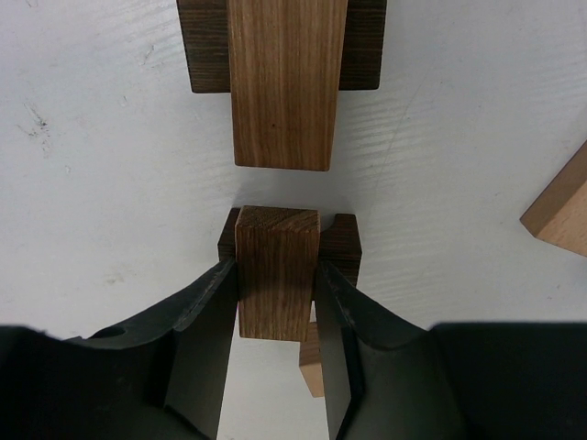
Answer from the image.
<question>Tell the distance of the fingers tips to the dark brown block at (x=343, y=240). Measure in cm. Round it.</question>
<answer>3 cm</answer>
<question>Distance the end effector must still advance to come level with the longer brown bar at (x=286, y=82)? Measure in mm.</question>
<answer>11 mm</answer>
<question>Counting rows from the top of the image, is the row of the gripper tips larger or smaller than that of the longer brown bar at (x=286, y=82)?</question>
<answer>larger</answer>
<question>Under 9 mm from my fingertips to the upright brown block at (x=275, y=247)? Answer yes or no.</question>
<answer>no</answer>
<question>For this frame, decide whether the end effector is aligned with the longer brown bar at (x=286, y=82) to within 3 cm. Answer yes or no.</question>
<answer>no</answer>
